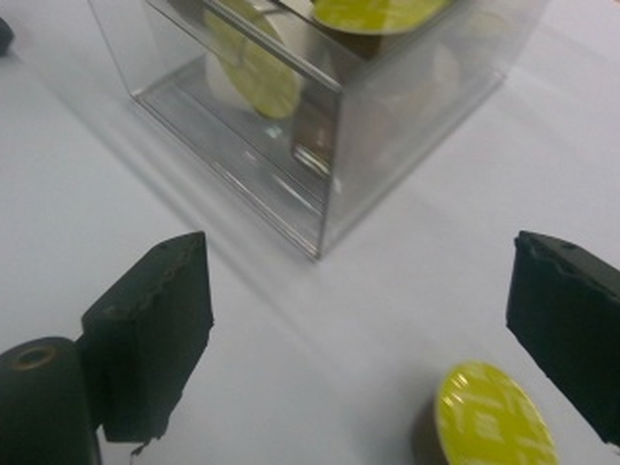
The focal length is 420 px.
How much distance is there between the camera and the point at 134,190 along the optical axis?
0.738 ft

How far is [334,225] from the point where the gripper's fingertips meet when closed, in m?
0.091

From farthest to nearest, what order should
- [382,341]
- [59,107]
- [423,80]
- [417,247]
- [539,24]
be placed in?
[539,24]
[59,107]
[417,247]
[382,341]
[423,80]

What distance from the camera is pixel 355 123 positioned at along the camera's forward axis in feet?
0.454

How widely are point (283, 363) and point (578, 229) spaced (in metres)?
0.174

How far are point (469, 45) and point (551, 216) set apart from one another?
0.107 metres

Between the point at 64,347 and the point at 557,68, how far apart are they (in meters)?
0.333

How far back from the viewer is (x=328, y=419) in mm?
177

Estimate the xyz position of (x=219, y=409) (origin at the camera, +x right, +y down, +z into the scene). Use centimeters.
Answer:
(-3.7, 7.4, 17.7)

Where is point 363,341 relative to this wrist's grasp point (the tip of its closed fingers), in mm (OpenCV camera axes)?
(12, 44, 81)

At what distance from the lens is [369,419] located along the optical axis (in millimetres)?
178

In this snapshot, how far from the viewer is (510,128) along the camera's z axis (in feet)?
0.847

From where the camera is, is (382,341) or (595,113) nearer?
(382,341)

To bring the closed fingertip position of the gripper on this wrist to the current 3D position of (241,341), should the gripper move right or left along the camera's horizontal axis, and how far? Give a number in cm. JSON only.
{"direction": "left", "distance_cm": 4.3}

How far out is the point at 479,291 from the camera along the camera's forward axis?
0.678 ft

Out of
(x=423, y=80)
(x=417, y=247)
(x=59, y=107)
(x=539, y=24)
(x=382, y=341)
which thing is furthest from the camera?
(x=539, y=24)

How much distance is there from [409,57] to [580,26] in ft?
0.873

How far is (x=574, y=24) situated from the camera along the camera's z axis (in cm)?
31.3

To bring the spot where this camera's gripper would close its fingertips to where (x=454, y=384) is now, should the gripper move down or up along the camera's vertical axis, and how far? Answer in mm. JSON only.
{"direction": "down", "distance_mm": 48}

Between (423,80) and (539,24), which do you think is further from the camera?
(539,24)

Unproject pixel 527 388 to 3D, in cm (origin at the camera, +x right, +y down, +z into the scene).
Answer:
(9.9, 7.1, 18.7)

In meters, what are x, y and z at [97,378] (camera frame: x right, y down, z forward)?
(-0.033, 0.023, 0.067)

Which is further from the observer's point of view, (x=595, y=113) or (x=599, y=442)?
(x=595, y=113)

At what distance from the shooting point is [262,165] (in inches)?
9.28

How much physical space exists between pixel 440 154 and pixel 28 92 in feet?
0.817

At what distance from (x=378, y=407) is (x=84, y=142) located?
0.209 meters

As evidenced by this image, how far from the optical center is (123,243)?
210 millimetres
